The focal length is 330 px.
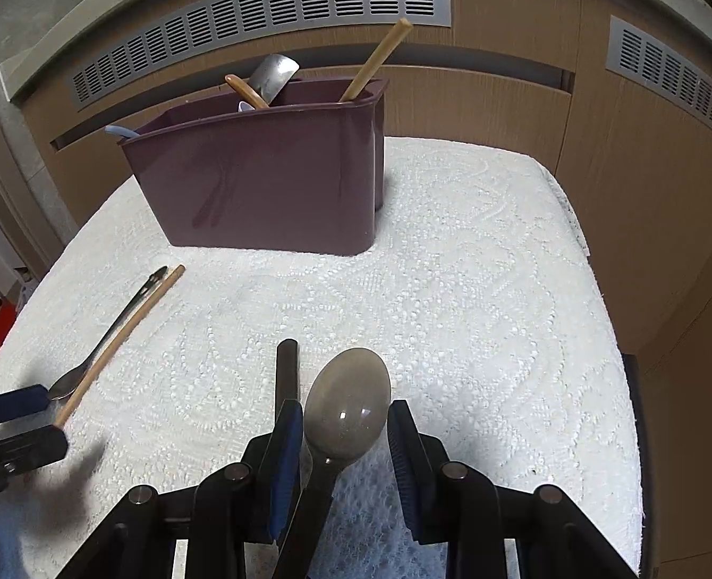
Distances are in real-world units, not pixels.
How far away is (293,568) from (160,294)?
19.7 cm

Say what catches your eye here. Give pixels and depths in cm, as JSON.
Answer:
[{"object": "wooden chopstick", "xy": [124, 336], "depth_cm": 18.2}, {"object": "maroon utensil holder", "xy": [267, 176], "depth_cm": 18.3}, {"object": "white textured towel", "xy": [480, 309], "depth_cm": 18.4}, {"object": "dark chopstick", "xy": [287, 373], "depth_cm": 15.8}, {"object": "grey spoon", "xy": [347, 405], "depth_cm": 11.6}, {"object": "dark metal spoon", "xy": [97, 346], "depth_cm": 17.8}]

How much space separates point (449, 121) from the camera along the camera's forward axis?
1.142 ft

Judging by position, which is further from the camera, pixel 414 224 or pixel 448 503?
pixel 414 224

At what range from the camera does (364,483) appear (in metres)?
0.12

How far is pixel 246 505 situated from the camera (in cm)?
6.5

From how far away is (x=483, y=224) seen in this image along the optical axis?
240mm

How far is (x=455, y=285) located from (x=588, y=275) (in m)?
0.11

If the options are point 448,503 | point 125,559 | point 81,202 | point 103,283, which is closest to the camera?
point 125,559

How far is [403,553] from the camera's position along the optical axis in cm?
10.0

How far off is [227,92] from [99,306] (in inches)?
7.98

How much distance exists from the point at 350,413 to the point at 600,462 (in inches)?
5.20

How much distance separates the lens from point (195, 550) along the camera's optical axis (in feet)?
0.14

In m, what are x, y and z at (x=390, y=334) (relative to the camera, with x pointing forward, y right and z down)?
(0.176, 0.019, 0.024)

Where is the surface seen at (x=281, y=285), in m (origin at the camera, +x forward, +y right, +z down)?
(0.206, -0.047, -0.003)

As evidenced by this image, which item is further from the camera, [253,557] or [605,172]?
[605,172]

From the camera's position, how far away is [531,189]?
0.912 ft

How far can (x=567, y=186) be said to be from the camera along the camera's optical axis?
363 millimetres
